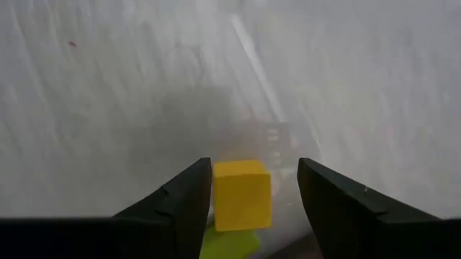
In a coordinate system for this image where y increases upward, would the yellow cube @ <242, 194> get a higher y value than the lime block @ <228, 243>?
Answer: Yes
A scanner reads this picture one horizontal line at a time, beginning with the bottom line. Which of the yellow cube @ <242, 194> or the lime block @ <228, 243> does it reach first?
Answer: The lime block
